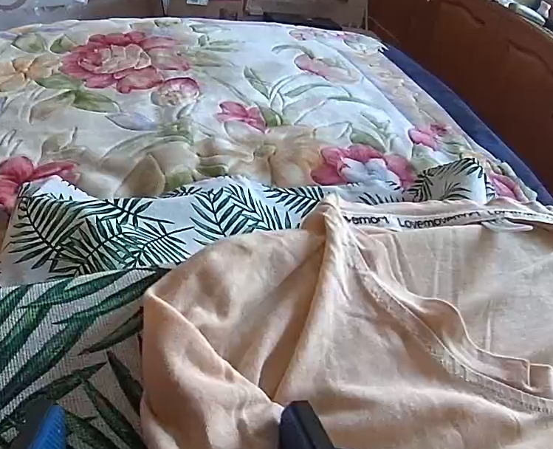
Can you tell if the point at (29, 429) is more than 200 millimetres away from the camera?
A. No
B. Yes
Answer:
A. No
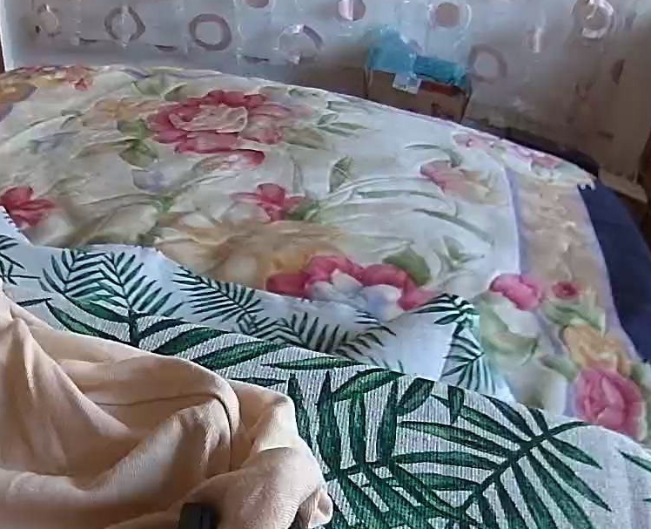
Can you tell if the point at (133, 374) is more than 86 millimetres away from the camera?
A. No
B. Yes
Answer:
B. Yes
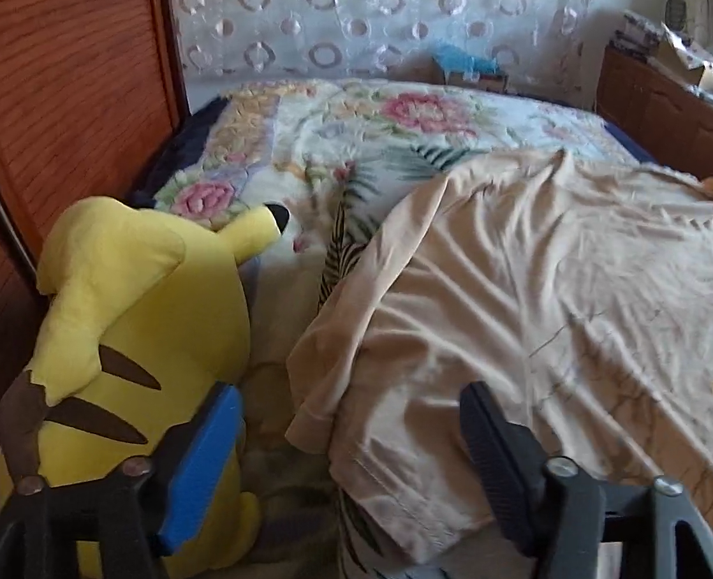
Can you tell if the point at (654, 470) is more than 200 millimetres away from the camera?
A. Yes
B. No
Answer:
B. No
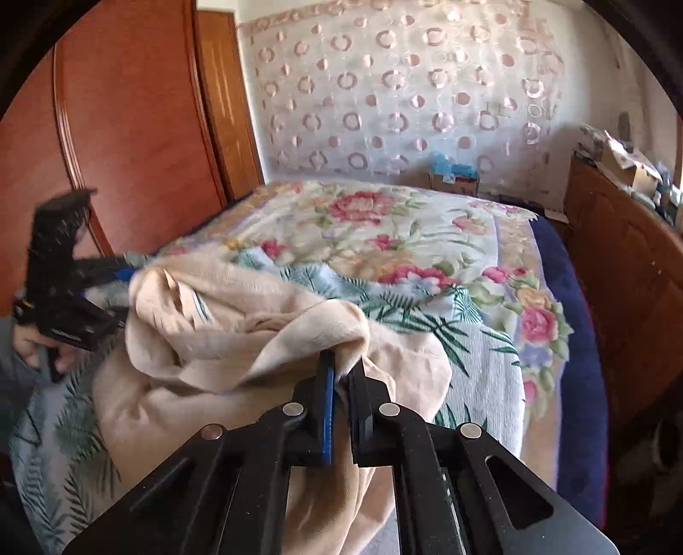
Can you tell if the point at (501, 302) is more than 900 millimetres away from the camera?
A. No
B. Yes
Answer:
A. No
